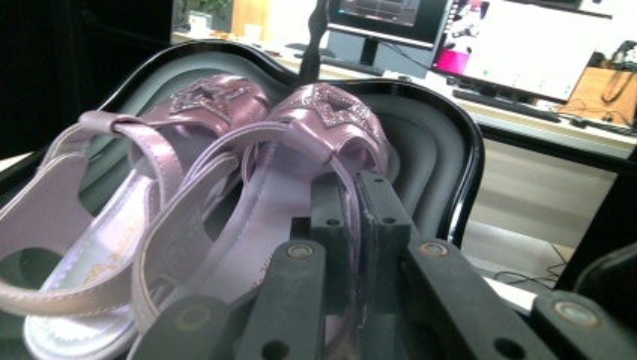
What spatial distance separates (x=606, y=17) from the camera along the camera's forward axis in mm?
1247

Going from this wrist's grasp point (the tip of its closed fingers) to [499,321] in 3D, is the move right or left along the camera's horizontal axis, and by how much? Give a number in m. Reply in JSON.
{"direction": "right", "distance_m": 0.020}

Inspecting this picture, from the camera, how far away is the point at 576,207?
1.16 meters

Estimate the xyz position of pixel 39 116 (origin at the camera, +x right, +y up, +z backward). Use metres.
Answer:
(-1.199, 0.274, -1.397)

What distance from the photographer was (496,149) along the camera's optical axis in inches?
46.02

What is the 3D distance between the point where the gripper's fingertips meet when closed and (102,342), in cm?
11.4

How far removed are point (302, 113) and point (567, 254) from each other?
1.46 metres

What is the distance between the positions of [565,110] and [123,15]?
199.3cm

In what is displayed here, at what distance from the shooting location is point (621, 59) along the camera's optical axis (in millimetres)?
2577

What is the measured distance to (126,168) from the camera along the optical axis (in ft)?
0.70

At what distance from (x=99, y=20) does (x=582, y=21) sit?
78.40 inches

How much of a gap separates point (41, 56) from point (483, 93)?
190.7 cm

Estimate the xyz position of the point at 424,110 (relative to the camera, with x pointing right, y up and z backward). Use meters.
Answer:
(0.082, 0.053, -0.251)

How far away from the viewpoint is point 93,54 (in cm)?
147.2

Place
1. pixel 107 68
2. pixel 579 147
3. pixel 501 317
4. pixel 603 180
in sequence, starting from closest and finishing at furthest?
pixel 501 317 → pixel 579 147 → pixel 603 180 → pixel 107 68

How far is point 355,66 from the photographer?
164.3cm

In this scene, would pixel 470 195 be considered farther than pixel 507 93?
No

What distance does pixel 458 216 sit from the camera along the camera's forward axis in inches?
7.67

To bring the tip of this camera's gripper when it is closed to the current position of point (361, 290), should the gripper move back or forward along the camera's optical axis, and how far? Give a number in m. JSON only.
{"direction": "back", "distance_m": 0.025}

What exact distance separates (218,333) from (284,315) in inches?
0.43

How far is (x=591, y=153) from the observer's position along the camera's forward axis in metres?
0.89

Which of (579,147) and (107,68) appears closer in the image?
(579,147)

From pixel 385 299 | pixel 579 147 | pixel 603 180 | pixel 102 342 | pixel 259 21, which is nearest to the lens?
pixel 385 299

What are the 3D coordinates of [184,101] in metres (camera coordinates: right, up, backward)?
(-0.078, 0.046, -0.190)

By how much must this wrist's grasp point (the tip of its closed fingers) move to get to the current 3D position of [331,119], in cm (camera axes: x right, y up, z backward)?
(-0.3, 3.1, -2.2)

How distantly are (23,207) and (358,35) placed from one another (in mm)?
1626
